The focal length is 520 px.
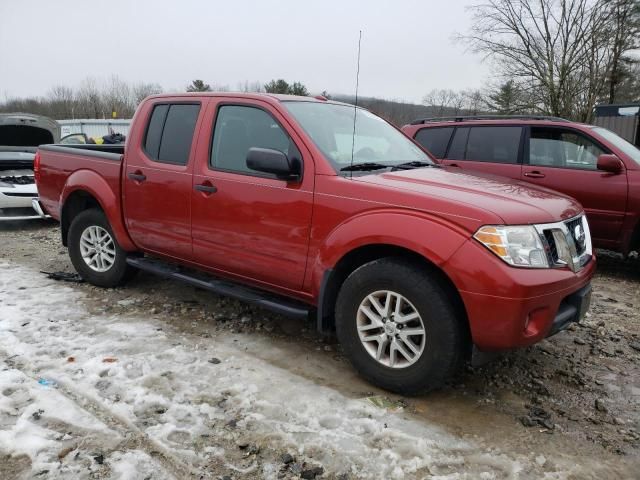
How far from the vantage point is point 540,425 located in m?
2.92

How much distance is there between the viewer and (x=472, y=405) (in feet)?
10.3

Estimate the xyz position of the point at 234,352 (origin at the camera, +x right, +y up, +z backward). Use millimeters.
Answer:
(-617, -811, -3729)

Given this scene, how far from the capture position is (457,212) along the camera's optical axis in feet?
9.38

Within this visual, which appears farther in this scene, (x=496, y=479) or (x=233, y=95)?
(x=233, y=95)

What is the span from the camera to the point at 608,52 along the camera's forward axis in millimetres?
22406

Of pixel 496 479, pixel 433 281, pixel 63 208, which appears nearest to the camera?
pixel 496 479

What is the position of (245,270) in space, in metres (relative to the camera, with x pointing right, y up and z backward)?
(-0.55, -0.23, -3.83)

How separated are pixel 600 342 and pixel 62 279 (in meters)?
5.08

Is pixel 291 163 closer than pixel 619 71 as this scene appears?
Yes

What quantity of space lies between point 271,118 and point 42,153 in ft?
10.1

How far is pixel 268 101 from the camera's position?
380 cm

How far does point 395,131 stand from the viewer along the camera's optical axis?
4469 millimetres

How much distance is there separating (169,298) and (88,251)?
39.9 inches

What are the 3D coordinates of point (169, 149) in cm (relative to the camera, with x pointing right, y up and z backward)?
(-126, 76, -434)

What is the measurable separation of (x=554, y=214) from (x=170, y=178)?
2.86m

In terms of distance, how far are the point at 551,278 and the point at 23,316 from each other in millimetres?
3988

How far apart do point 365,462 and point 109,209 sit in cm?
335

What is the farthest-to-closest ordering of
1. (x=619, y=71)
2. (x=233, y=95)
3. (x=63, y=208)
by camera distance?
1. (x=619, y=71)
2. (x=63, y=208)
3. (x=233, y=95)

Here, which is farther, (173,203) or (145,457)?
(173,203)

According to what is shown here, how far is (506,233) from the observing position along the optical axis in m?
2.76

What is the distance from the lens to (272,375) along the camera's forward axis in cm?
339

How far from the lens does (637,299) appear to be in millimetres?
5188
